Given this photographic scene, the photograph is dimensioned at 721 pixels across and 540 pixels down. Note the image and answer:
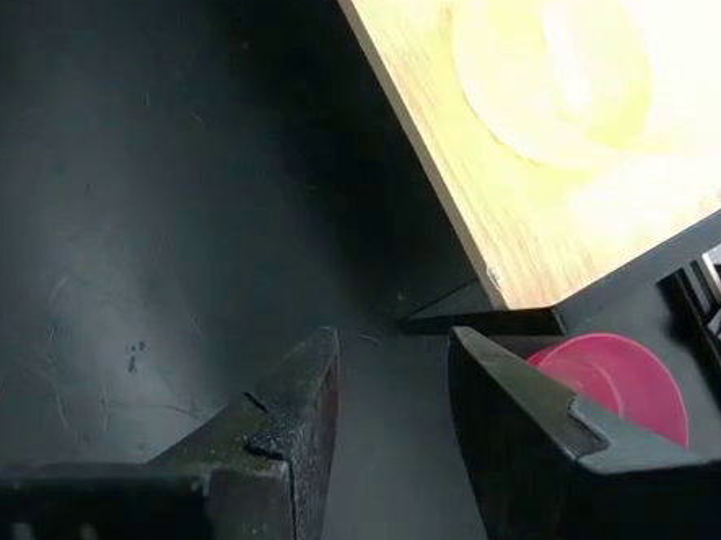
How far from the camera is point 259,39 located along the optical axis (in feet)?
1.161

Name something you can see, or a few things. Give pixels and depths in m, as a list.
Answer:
- pink bowl (611,391): 0.376 m

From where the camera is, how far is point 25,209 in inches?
12.15

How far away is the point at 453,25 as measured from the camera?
0.721 ft

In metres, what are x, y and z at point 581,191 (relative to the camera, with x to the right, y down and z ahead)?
(0.093, -0.033, 0.223)

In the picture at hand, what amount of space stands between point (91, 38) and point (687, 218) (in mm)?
350

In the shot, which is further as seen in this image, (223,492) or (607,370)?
(607,370)

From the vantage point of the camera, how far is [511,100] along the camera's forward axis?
22.1 centimetres

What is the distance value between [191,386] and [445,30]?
0.785 feet

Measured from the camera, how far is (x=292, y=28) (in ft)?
1.181

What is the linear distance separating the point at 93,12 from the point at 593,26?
29.5 centimetres

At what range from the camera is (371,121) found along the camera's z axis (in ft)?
1.196

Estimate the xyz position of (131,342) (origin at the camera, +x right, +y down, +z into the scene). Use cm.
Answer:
(-13.7, 4.3, 31.3)

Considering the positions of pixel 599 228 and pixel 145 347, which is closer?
pixel 599 228

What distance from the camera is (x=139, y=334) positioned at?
31.4 centimetres

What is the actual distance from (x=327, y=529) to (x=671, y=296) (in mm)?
303

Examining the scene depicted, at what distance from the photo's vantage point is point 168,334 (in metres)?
0.318

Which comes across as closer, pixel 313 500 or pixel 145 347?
pixel 313 500
